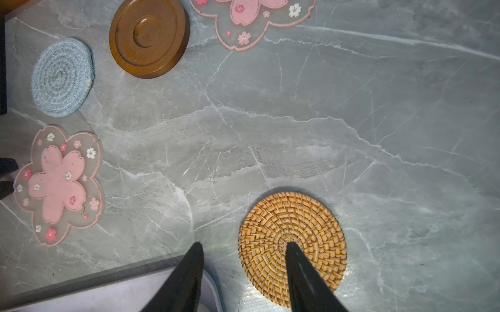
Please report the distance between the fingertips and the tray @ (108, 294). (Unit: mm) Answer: 238 mm
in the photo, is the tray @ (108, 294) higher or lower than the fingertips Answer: lower
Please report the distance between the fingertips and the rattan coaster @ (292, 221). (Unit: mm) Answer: 104 mm
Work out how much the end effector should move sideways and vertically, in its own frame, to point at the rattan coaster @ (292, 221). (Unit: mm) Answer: 49 mm to the right / 56 mm down
